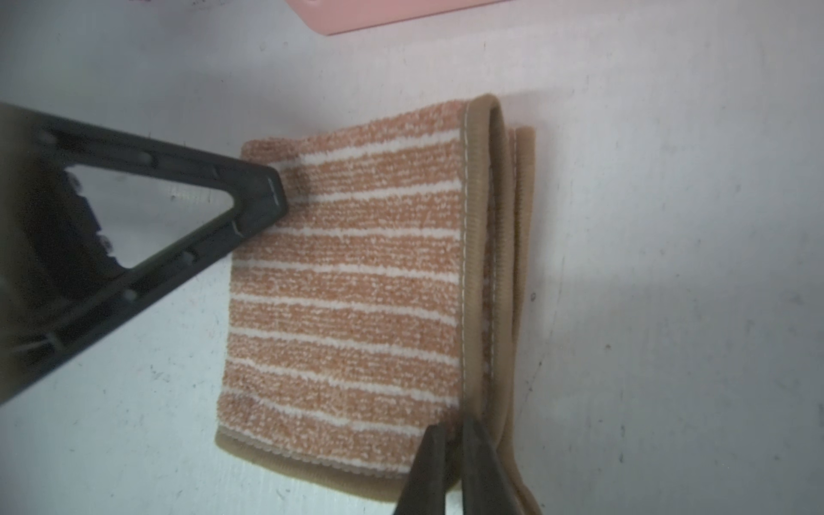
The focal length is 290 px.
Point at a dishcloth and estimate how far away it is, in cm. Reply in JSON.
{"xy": [376, 303], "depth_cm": 10.5}
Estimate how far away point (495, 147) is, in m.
0.10
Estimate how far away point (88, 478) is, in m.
0.16
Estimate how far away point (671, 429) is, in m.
0.09
